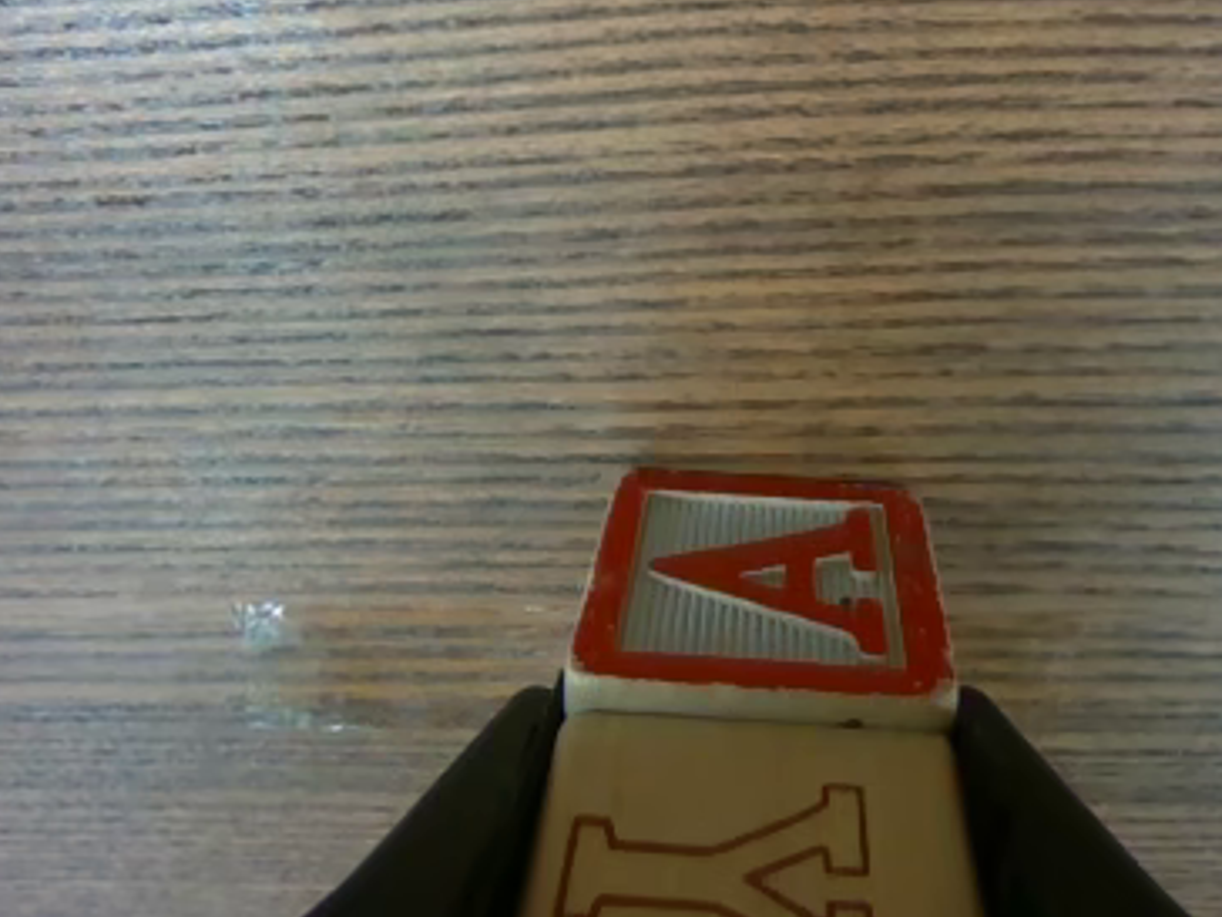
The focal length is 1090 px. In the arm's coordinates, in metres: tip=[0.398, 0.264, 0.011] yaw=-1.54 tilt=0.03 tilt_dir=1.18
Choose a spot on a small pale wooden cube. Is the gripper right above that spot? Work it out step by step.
Small pale wooden cube: at (763, 848)
Going straight down, the gripper lands at: (756, 586)
Offset right in the image ≈ 0.001 m
Offset up in the image ≈ 0.013 m (measured parallel to the ground, though from here the point appears below the landing spot)
Image right, in the arm's axes = (cos(yaw), sin(yaw)) = (cos(-1.54), sin(-1.54)) = (0.031, -1.000)
Image up, in the arm's axes = (-sin(yaw), cos(yaw)) = (1.000, 0.031)
Move = offset right · image right + offset up · image up = 0.001 · (0.031, -1.000) + 0.013 · (1.000, 0.031) = (0.013, -0.001) m
Goal = tip + move = (0.398, 0.264) + (0.013, -0.001) = (0.411, 0.263) m
Distance to move = √(0.013² + (-0.001)²) = 0.013 m
Lined up (within 0.02 m)? 0.013 < 0.02, so yes
